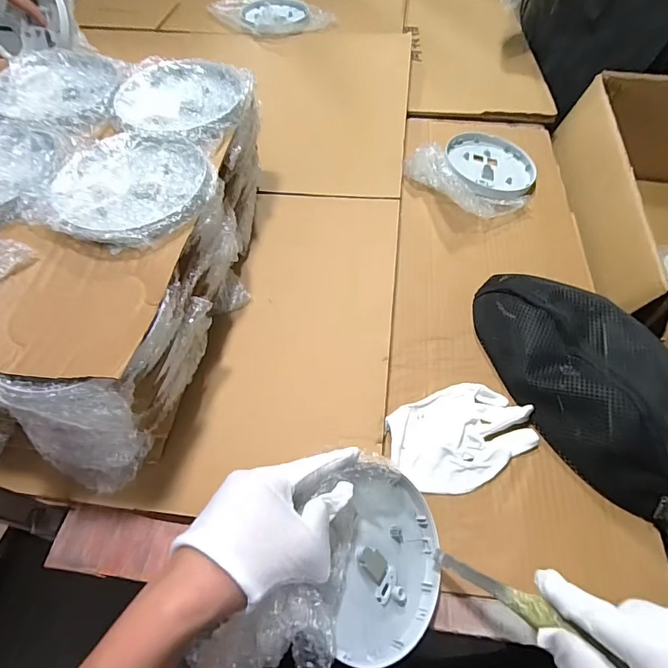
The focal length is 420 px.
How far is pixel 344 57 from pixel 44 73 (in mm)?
486

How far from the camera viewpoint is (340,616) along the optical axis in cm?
30.6

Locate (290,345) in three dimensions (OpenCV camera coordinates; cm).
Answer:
(-4.8, 1.2, 45.9)

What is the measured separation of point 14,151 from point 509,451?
0.56 meters

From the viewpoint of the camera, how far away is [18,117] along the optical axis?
0.43m

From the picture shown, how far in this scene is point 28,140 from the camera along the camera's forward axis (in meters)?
0.41

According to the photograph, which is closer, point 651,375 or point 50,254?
point 50,254

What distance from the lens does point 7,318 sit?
32.5cm

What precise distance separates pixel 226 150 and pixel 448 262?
0.984ft

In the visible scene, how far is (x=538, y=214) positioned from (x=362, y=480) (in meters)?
0.47

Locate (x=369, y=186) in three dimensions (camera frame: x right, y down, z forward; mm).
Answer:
(49, -204, 583)

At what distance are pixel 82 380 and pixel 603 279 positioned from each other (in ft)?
1.91

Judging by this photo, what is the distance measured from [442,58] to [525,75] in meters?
0.16

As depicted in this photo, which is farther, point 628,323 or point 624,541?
point 628,323

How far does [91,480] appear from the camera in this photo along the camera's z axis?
0.38 meters

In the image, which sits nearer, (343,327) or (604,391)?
(604,391)

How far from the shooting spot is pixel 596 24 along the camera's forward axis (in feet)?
2.42

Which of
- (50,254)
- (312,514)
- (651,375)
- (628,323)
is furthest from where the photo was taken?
(628,323)

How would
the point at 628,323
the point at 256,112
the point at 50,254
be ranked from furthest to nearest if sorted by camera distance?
the point at 256,112 → the point at 628,323 → the point at 50,254

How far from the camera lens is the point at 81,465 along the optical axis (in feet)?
1.22

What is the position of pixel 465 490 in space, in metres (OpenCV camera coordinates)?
(0.123, 0.147, 0.395)

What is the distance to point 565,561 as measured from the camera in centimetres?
36.7

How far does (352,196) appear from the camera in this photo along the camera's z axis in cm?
57.7
